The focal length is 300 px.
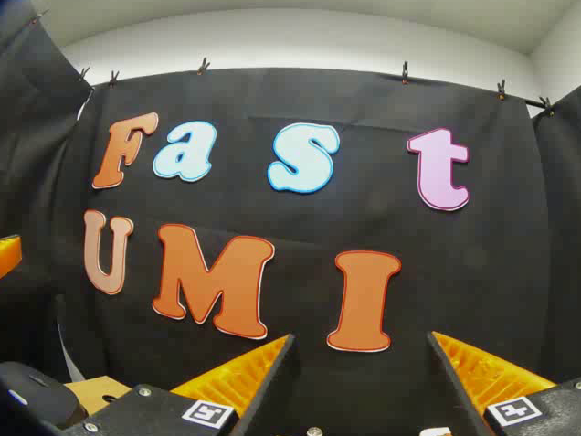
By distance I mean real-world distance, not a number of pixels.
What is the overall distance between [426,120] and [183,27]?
230.9 cm

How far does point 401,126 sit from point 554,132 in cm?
64.1

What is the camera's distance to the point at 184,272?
2.534ft

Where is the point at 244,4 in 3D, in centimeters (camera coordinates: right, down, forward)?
(-57.1, -208.9, 191.0)

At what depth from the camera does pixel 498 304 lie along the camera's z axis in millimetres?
621

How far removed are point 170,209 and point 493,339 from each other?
3.304 ft

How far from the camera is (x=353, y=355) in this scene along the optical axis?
67.4 centimetres

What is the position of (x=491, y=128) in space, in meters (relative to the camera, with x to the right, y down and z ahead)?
(0.676, -0.355, 0.789)

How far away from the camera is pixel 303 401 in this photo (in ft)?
2.181

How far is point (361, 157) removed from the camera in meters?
0.805

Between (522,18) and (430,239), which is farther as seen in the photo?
(522,18)

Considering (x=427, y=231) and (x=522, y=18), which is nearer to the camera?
(x=427, y=231)

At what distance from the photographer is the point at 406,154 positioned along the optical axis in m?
0.791

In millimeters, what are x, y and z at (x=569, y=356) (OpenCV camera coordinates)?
(696, 454, 418)

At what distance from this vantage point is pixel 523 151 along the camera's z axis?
73.5 centimetres

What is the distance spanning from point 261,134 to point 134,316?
2.461 feet

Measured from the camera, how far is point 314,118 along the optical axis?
0.858 metres

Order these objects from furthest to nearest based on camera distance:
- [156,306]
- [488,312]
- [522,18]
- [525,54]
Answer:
1. [525,54]
2. [522,18]
3. [156,306]
4. [488,312]

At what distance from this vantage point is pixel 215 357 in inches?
28.69

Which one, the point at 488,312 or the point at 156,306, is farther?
the point at 156,306

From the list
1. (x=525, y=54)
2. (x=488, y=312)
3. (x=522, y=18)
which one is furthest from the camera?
(x=525, y=54)

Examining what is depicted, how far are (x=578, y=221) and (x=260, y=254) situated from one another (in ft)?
3.106

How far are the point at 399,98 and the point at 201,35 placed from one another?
194.2cm
